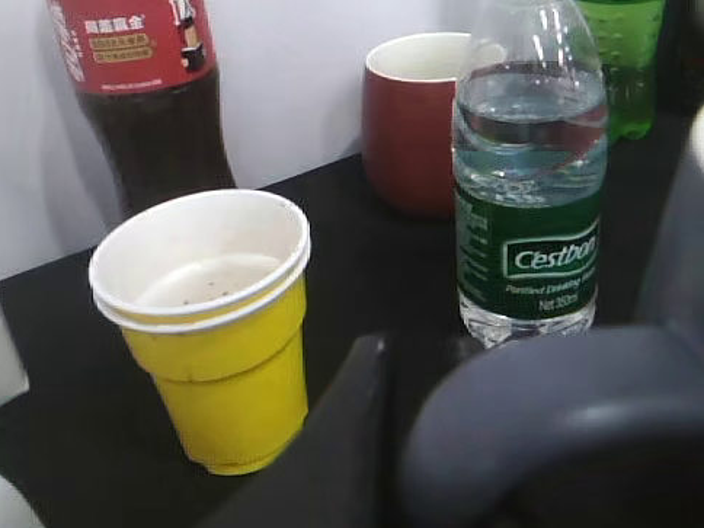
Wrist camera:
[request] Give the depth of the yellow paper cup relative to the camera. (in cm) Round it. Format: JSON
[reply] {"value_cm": 21}
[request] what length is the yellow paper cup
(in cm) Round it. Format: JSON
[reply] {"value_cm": 10}
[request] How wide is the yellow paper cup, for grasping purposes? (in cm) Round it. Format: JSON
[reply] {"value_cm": 6}
